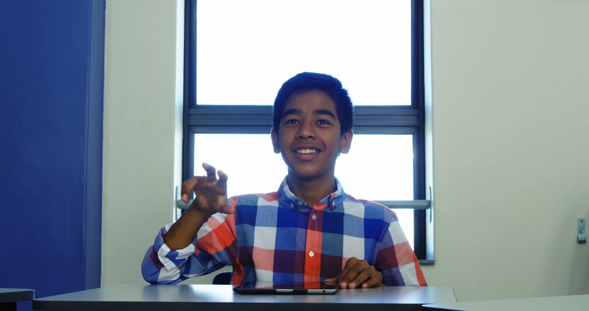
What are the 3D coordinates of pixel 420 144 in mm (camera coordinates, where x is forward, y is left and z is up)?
(2688, -575, 48)

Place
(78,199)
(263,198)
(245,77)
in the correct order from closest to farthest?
1. (263,198)
2. (78,199)
3. (245,77)

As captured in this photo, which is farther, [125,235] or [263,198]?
[125,235]

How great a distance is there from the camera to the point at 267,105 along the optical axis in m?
2.75

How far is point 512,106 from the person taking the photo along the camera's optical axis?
246 centimetres

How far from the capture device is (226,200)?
1190 mm

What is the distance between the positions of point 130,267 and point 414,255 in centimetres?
136

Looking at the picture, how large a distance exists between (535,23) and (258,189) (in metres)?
1.40

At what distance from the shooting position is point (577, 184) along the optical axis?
7.97 ft

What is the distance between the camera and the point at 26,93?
2.33 m

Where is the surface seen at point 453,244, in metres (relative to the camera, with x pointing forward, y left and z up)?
(2.42, -0.65, -0.37)

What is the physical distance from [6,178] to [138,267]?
620 millimetres

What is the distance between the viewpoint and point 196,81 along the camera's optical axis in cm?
279

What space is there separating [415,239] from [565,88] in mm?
904

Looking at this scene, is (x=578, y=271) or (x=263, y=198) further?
(x=578, y=271)

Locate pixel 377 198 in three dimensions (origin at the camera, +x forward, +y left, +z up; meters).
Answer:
(2.68, -0.37, -0.19)

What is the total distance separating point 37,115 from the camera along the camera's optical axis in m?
2.33

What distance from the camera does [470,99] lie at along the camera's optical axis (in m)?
2.47

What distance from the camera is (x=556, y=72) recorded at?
247 cm

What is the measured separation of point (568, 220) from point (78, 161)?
199 cm

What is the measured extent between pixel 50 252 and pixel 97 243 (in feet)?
0.62

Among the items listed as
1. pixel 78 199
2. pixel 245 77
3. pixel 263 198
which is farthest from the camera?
pixel 245 77

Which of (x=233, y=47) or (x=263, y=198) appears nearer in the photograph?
(x=263, y=198)
